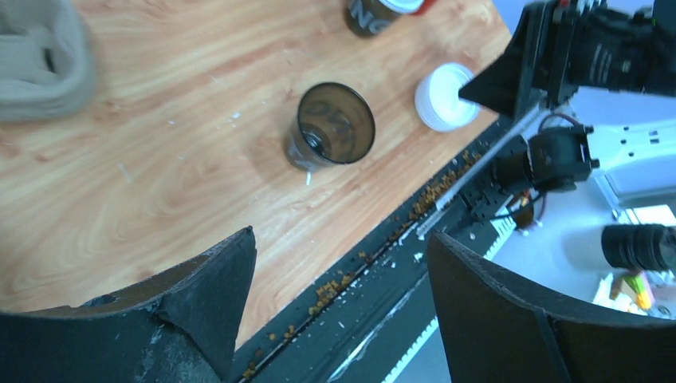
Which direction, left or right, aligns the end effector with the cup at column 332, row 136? In this image, the cup at column 332, row 136 sits on the gripper's left.
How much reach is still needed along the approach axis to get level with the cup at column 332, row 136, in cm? To be level with the cup at column 332, row 136, the gripper must still advance 24.8 cm.
